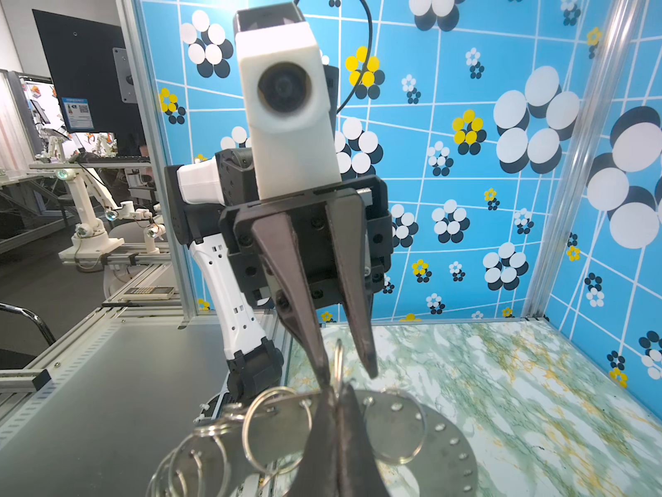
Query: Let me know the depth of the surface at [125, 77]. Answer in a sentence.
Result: The distance between the lens and the surface at [125, 77] is 0.666 meters.
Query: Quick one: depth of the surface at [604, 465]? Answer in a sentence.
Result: The surface at [604, 465] appears at a camera distance of 0.470 meters.
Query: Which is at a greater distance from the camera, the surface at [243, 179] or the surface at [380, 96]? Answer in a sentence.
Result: Seen from the camera, of the surface at [243, 179] and the surface at [380, 96] the further one is the surface at [380, 96].
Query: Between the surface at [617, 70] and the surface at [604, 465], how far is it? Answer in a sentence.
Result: A straight line from the surface at [604, 465] to the surface at [617, 70] would be 0.729 meters long.
